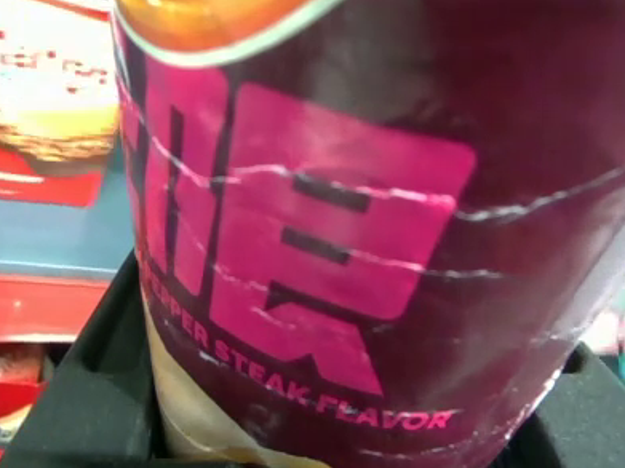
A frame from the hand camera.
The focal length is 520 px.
[INFO] camera range to the spot at pixel (11, 120): 12.7 in
[INFO] nearer the camera, the spot at pixel (5, 422) or the spot at pixel (75, 259): The spot at pixel (75, 259)
[INFO] point-to-point distance the spot at pixel (5, 422)–the spot at pixel (16, 277): 13.2 in
[INFO] the spot at pixel (55, 126) observed depth: 13.2 in
[INFO] the spot at pixel (16, 277) z-depth: 12.2 in
